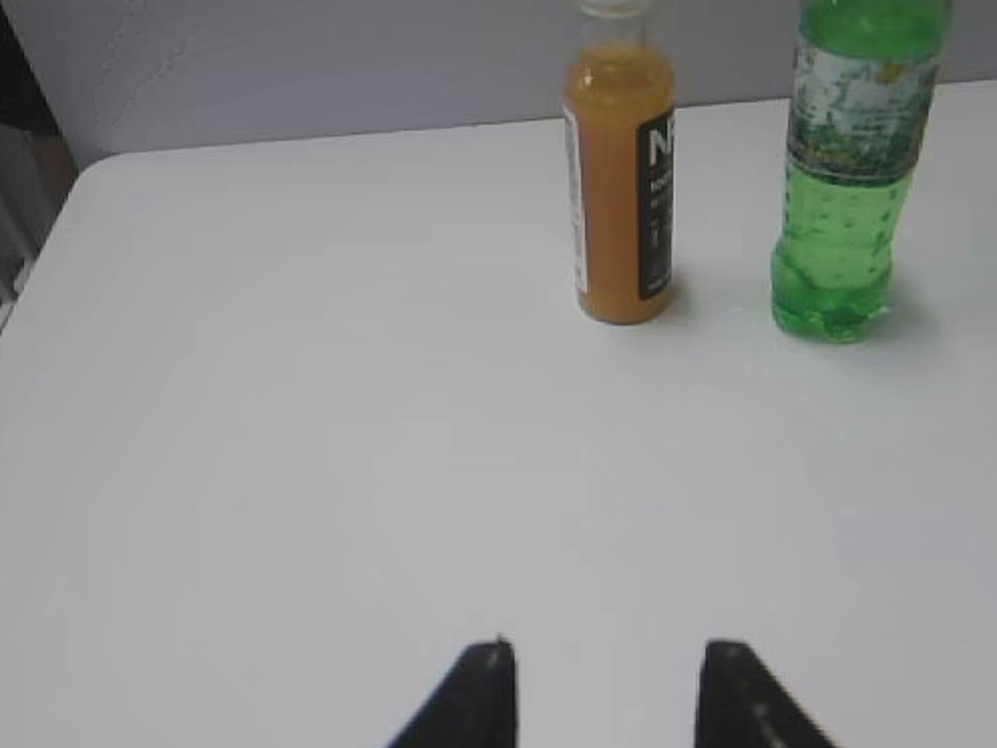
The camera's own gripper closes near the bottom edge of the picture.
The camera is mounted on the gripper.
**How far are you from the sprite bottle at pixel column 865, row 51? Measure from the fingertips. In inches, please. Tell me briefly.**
I estimate 13.1in.

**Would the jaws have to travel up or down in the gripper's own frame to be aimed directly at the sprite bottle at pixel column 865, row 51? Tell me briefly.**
Move up.

